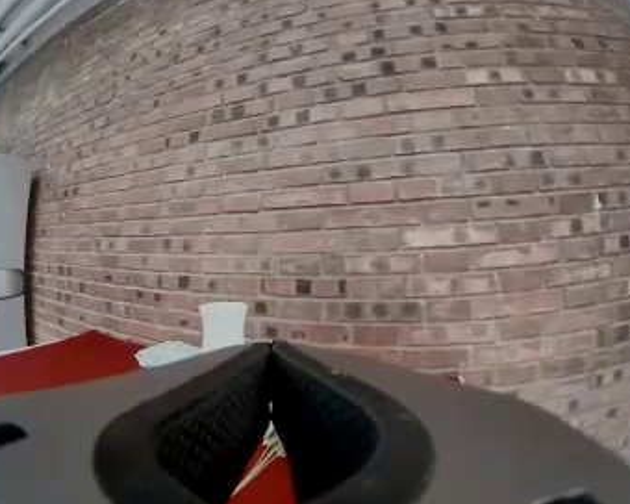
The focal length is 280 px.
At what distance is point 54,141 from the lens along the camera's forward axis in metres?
0.952

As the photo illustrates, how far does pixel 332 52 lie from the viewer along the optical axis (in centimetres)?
69.5

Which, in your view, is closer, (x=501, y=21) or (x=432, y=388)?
(x=432, y=388)

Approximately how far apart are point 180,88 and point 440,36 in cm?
85.2

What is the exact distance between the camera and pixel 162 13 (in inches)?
32.07

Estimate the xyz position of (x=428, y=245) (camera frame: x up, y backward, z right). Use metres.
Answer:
(0.011, -0.667, 0.274)

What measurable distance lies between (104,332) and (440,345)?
111.1 centimetres

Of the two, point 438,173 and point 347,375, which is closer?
point 347,375

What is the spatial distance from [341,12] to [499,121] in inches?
22.13

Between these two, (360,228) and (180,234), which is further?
(180,234)

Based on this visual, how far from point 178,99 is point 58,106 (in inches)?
34.97

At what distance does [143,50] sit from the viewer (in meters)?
0.833

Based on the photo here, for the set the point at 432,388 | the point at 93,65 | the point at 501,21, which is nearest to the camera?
the point at 432,388

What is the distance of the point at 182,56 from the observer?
793 mm

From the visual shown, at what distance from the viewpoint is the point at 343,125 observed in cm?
69.8

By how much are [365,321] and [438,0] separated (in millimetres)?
946

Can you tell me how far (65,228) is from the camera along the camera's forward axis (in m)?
0.925

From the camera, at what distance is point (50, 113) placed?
0.968 m

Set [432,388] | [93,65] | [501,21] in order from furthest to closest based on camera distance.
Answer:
[93,65] → [501,21] → [432,388]

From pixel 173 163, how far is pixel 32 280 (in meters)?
1.063

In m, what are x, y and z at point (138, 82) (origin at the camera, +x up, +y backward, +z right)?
(0.659, -0.836, -0.686)

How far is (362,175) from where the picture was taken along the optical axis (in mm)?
693

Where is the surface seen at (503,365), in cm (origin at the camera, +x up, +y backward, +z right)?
(-28.8, -63.4, 46.6)
